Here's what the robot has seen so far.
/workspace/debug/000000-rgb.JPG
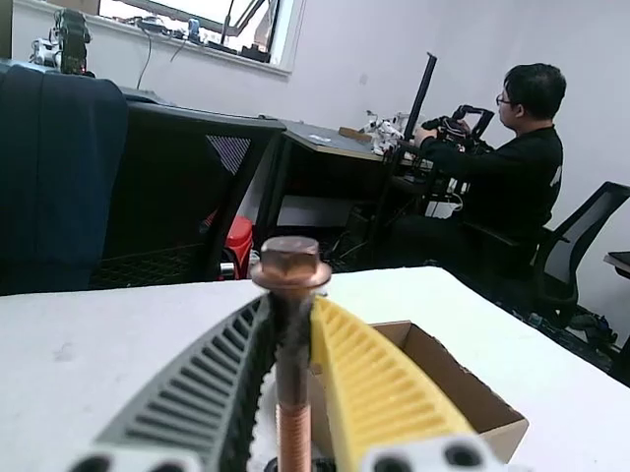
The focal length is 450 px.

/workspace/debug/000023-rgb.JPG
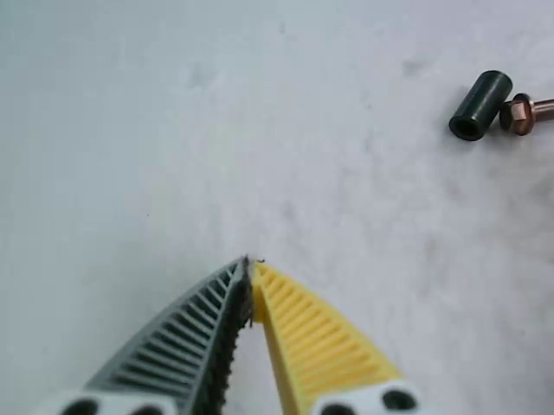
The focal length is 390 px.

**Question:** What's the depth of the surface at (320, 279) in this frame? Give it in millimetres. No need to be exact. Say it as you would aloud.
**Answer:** One hundred seventy-three millimetres.

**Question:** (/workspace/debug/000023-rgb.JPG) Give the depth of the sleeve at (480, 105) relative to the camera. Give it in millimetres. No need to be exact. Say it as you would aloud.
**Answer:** One hundred eighty-two millimetres.

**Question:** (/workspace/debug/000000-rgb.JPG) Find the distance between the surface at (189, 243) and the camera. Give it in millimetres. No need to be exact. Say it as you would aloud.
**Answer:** Five hundred ninety-four millimetres.

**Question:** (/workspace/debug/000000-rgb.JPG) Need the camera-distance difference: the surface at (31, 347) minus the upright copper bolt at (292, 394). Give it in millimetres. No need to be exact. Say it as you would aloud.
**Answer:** Two hundred ten millimetres.

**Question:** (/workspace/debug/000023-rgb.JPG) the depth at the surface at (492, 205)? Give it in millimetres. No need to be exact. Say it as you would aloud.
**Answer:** One hundred seventy-one millimetres.

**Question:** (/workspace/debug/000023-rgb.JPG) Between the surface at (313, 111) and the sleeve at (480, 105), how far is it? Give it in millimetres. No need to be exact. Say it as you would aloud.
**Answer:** Eighty millimetres.

